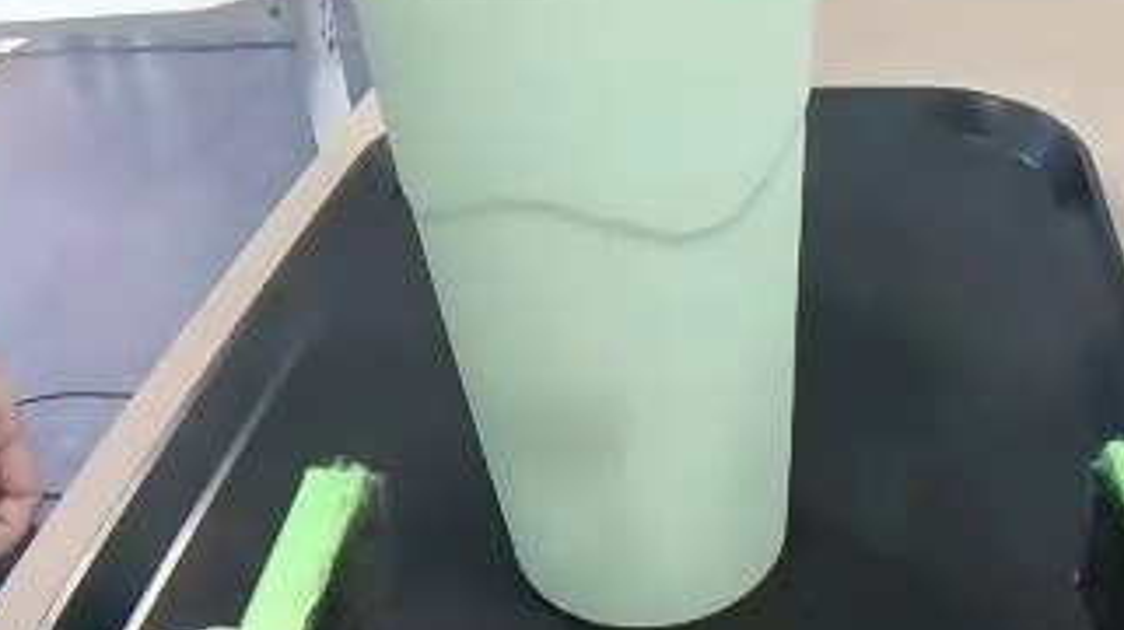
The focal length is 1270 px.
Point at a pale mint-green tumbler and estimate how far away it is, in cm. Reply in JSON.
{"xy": [586, 8], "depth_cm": 19.3}
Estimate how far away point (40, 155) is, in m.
2.486
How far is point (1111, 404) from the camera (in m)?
0.331
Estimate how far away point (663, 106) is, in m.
0.206
